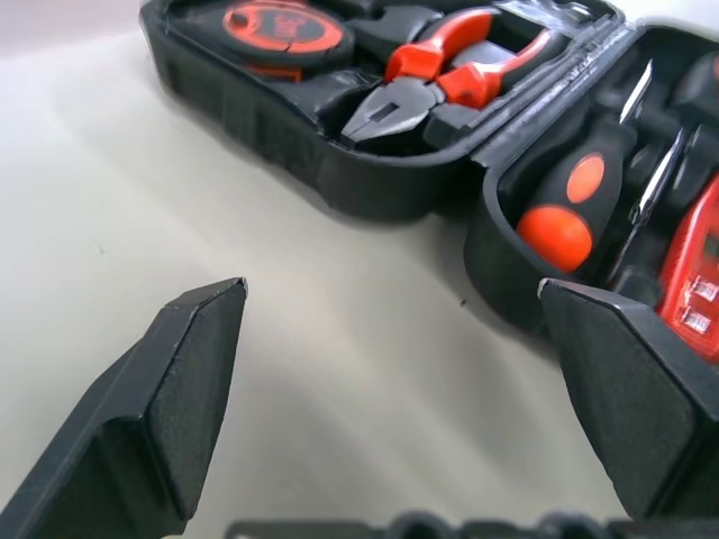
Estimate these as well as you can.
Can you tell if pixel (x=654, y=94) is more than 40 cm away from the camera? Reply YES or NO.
NO.

